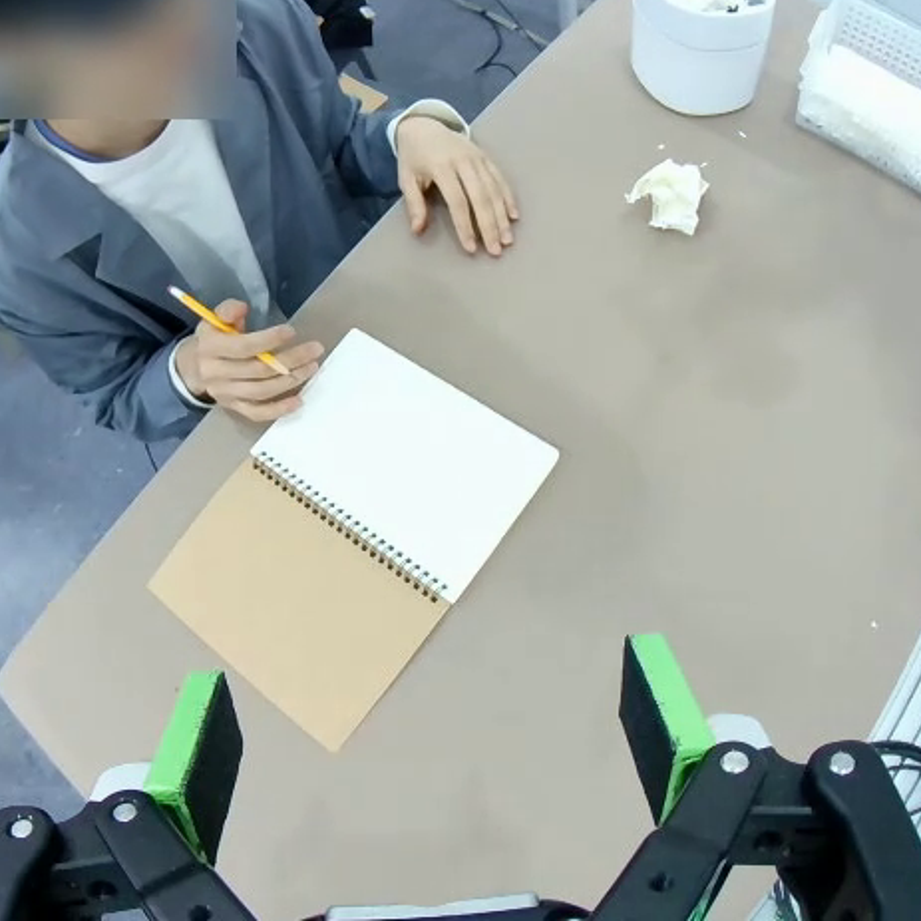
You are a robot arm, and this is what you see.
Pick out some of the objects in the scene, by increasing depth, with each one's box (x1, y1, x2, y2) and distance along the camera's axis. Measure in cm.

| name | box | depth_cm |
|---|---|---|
| spiral notebook | [149, 330, 557, 750] | 55.3 |
| crumpled white paper | [627, 159, 710, 235] | 58.7 |

